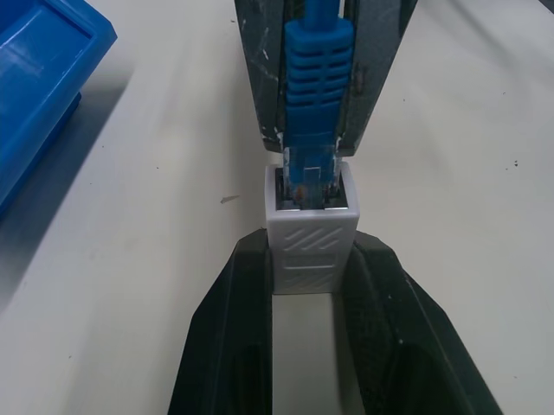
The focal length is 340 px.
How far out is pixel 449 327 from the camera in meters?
0.06

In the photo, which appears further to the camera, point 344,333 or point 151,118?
point 151,118

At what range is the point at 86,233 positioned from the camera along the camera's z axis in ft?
0.38

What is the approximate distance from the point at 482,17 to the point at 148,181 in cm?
21.2

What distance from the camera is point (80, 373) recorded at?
8.8cm

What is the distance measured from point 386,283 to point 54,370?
8.8cm

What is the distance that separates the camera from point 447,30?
19.2 centimetres

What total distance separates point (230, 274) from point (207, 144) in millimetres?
82

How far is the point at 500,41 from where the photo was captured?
0.18 m

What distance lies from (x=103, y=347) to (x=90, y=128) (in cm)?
10.3

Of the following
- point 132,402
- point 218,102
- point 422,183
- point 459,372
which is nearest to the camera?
point 459,372

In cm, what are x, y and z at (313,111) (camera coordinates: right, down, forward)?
(0.7, -1.8, 6.3)

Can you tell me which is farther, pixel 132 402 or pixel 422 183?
pixel 422 183

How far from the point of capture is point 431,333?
6.0 cm

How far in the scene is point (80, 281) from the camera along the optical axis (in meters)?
0.10

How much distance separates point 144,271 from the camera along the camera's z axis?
10.4 centimetres

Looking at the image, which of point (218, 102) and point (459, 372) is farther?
point (218, 102)

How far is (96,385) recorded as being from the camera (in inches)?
3.38

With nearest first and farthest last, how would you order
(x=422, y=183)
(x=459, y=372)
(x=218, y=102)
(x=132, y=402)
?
(x=459, y=372), (x=132, y=402), (x=422, y=183), (x=218, y=102)

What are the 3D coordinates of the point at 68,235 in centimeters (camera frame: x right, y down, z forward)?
(-7.1, 0.9, 11.5)

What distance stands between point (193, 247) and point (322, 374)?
0.05 m

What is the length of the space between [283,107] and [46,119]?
0.09 meters

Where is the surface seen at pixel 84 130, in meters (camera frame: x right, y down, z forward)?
(-0.086, -0.035, 0.151)
